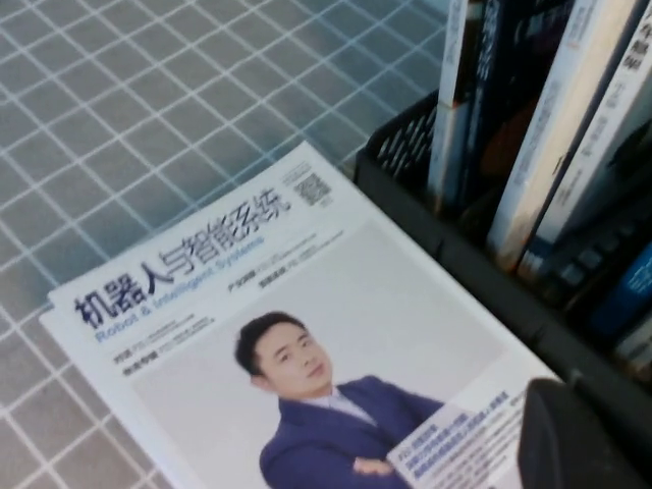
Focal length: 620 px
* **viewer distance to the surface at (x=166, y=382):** 37.4 cm.
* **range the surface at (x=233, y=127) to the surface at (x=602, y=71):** 28.9 cm.
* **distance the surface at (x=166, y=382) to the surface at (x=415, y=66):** 35.5 cm.
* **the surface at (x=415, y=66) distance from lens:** 55.7 cm.
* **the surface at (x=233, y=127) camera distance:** 50.3 cm.
